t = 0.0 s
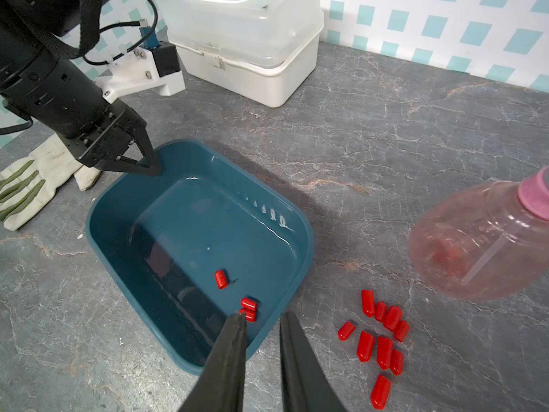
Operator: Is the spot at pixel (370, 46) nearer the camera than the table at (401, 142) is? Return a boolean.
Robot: false
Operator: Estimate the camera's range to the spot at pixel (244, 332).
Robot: around 8.4 cm
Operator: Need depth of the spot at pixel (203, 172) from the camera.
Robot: around 34.0 cm
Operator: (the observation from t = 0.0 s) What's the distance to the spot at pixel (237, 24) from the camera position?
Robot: around 33.1 cm
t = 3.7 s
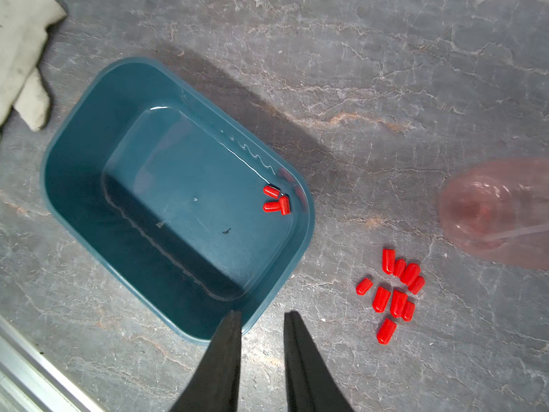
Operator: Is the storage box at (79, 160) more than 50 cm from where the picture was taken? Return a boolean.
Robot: false
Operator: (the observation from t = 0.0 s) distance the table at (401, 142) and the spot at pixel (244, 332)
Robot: around 35.2 cm
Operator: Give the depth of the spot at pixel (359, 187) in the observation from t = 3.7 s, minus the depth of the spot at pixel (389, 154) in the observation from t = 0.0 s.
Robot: -8.1 cm
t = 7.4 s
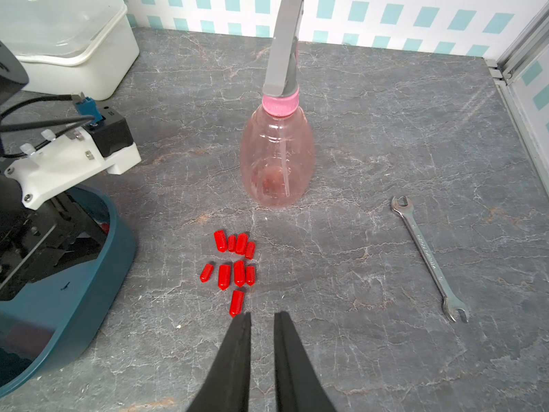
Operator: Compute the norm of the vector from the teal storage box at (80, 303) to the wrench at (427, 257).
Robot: around 34.2 cm
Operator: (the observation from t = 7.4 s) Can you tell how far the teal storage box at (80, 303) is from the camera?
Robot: around 18.1 cm
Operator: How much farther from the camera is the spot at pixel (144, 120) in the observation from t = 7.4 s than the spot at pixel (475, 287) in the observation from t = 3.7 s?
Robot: 10.1 cm
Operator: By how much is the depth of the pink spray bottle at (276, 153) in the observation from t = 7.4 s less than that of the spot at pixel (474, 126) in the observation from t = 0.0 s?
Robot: 12.6 cm
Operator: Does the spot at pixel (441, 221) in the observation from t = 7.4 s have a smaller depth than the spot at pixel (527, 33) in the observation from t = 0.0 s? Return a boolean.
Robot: true
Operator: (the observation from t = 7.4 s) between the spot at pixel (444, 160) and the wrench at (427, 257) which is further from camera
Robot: the spot at pixel (444, 160)
